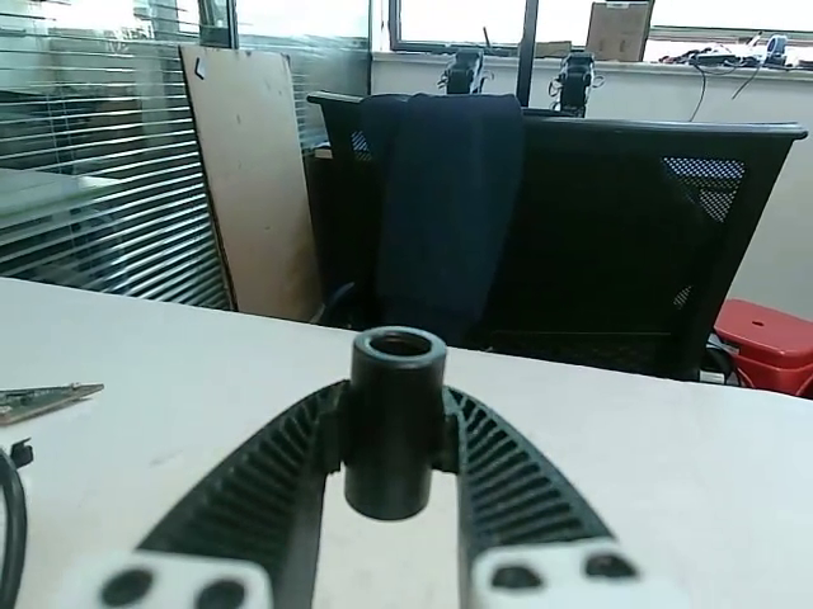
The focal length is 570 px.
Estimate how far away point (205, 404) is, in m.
0.380
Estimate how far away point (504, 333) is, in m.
0.788
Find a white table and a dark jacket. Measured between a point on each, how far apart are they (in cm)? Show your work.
White table: pixel (712, 471), depth ≈ 33.4 cm
Dark jacket: pixel (445, 204), depth ≈ 66.3 cm
Offset across the image ≈ 25.5 cm
Depth offset = 66.3 − 33.4 = 32.9 cm
Total distance = √(offset across the image² + depth offset²) = √(25.5² + 32.9²) = 41.6 cm
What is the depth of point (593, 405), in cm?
39.2
